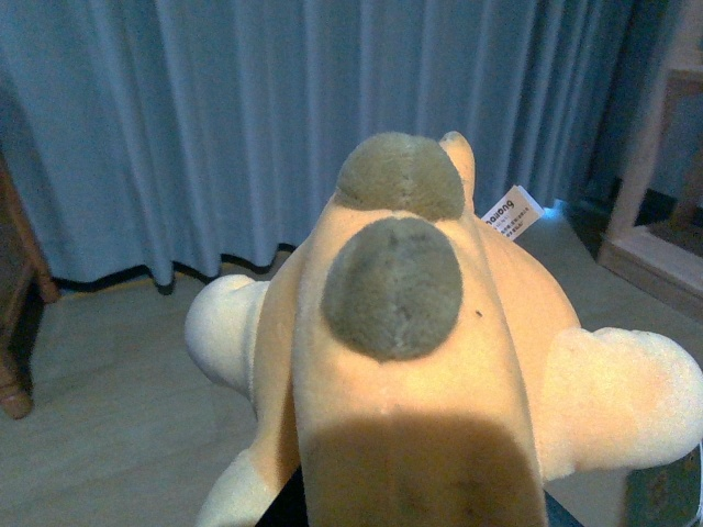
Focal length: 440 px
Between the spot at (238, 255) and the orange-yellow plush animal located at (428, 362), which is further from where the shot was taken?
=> spot at (238, 255)
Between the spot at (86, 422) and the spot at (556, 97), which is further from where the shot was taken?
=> spot at (556, 97)
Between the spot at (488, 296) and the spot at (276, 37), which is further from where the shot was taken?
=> spot at (276, 37)
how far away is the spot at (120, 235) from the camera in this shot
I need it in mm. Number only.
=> 1010
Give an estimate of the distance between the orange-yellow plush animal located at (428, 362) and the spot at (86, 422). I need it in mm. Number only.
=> 847
